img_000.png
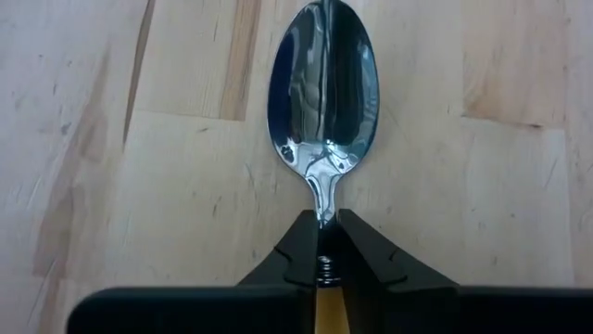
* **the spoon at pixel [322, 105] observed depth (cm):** 10.0
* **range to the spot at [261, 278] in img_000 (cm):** 6.0
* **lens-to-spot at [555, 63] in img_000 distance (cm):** 11.1
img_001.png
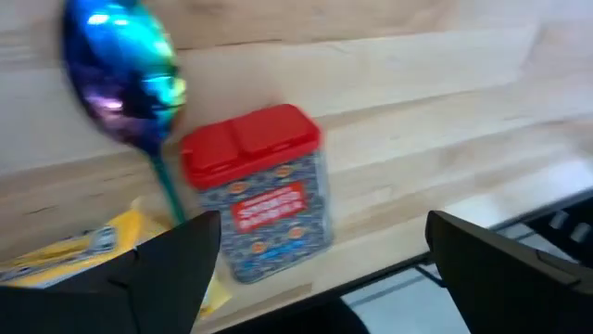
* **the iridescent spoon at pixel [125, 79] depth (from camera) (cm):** 12.1
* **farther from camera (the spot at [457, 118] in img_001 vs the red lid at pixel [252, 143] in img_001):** spot at [457, 118] in img_001
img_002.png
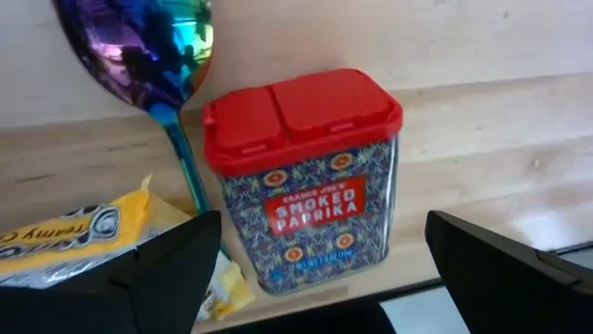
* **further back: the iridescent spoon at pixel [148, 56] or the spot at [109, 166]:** spot at [109, 166]
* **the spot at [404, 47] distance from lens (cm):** 12.8
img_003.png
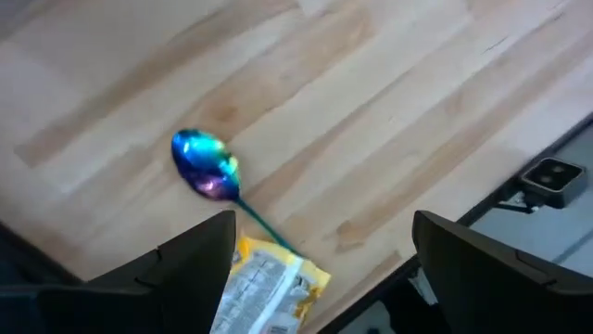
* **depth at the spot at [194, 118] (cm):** 23.9
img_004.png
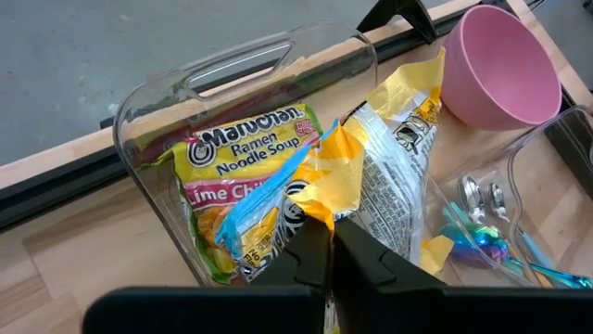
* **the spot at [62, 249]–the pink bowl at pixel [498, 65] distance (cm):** 48.6
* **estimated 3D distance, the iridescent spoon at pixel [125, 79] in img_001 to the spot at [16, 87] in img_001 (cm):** 4.6
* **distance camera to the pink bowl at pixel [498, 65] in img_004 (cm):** 37.8
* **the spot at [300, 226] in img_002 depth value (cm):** 11.5
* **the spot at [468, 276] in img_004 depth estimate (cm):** 30.7
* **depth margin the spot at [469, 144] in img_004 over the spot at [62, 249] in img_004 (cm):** 16.5
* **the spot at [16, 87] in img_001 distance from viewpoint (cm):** 12.2
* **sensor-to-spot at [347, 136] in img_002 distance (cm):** 9.1
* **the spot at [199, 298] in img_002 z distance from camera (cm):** 8.9
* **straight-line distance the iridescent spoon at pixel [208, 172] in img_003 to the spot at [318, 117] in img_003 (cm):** 10.5
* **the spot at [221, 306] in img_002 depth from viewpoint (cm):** 17.2
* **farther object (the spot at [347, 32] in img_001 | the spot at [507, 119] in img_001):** spot at [507, 119] in img_001
